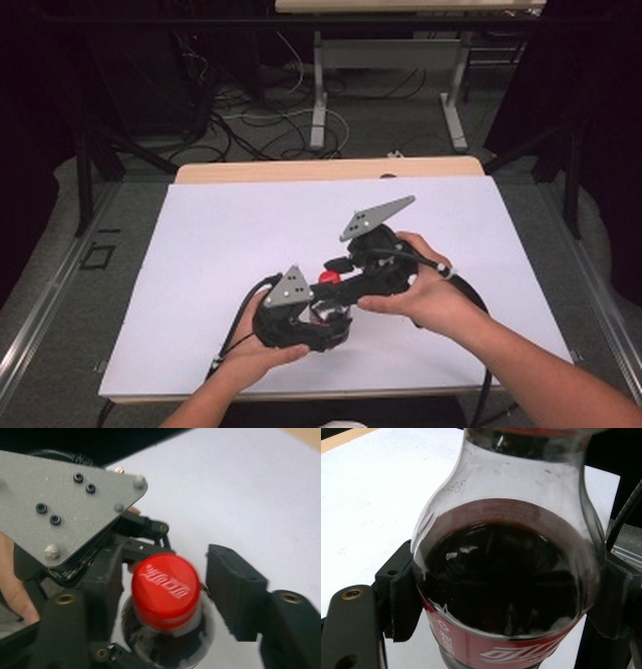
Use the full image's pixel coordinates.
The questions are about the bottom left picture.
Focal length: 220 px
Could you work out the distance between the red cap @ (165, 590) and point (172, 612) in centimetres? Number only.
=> 0.9
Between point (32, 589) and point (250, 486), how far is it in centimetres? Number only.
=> 38.1
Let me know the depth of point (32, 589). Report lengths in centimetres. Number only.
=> 16.0
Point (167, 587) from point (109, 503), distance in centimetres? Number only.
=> 6.5
